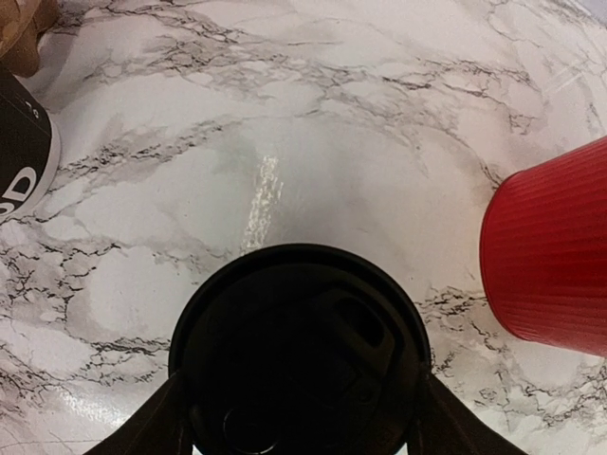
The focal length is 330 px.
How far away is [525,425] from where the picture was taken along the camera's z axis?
14.6cm

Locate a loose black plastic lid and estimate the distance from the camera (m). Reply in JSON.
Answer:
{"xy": [295, 360], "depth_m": 0.088}

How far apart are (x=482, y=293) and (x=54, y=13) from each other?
0.321m

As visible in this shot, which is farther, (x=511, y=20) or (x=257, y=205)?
(x=511, y=20)

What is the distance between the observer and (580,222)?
94 mm

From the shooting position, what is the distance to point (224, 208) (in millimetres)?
148

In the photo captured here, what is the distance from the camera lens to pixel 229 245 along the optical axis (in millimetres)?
146

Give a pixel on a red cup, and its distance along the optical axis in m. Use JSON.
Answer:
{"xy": [552, 252], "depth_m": 0.107}

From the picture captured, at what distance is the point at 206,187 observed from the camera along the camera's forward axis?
14.8 centimetres

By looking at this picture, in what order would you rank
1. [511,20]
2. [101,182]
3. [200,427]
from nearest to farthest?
1. [200,427]
2. [101,182]
3. [511,20]

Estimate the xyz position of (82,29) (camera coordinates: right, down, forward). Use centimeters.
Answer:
(-13.7, -12.6, 15.4)

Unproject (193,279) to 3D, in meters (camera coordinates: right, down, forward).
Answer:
(-0.047, 0.025, 0.142)

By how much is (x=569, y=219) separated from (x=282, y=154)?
13.2cm

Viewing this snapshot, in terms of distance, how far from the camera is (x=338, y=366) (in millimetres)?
87

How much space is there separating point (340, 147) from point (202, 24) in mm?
109

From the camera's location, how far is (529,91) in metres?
0.178

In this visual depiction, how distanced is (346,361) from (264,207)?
0.274ft

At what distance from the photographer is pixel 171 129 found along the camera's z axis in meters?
0.150

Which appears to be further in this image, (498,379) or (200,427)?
(498,379)
